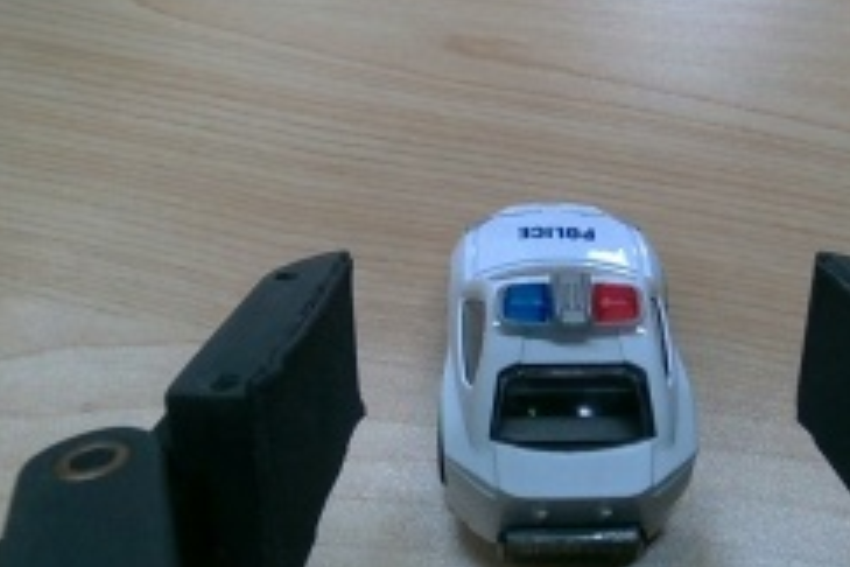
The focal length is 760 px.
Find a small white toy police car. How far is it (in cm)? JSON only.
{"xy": [568, 446], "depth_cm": 11.1}
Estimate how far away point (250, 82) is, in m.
0.192
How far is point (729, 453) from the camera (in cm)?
13.9
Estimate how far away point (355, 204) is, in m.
0.171
